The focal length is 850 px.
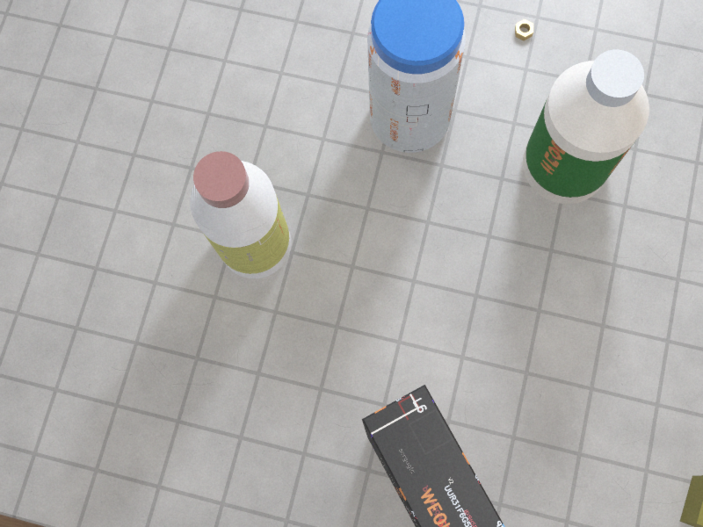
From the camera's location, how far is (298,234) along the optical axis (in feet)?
2.03

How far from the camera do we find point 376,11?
0.51 meters

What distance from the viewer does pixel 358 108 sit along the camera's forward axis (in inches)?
25.29

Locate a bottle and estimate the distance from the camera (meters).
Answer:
(240, 215), 0.502 meters

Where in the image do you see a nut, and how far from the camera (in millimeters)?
(526, 25), 651 millimeters

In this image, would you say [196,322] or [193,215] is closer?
[193,215]

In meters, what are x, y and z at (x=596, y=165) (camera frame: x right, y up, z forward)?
(0.156, 0.063, 0.543)

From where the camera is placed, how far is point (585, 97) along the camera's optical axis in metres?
0.50

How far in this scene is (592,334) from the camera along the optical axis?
59.4cm

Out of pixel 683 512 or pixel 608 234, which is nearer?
pixel 683 512

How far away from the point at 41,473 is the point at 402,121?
344 mm

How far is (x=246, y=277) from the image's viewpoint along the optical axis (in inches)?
24.01

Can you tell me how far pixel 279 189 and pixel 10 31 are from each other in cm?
25.3

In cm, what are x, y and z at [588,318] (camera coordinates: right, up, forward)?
(16.6, -3.9, 59.7)

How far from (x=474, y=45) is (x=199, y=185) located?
0.910ft

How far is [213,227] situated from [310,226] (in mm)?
123

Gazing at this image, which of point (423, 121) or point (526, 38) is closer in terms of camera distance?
point (423, 121)

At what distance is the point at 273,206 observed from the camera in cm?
52.1

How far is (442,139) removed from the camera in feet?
2.08
